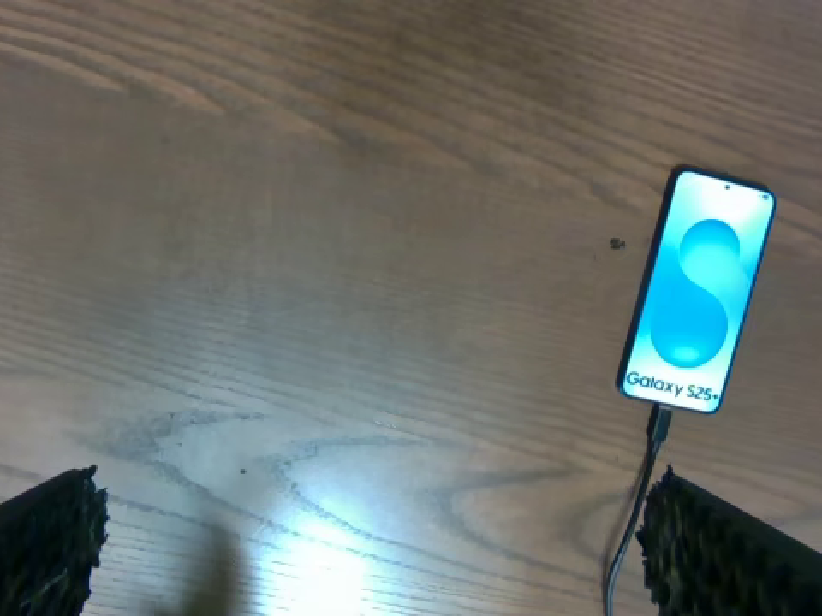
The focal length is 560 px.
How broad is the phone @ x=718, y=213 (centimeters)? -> 8 centimeters
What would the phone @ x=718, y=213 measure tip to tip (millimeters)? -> 160 millimeters
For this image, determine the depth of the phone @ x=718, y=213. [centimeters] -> 37 centimeters
